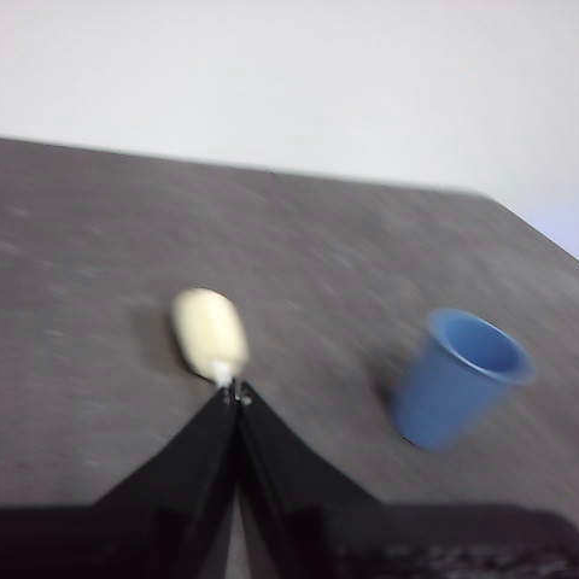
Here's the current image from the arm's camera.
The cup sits 0.342 meters from the gripper's fingertips.
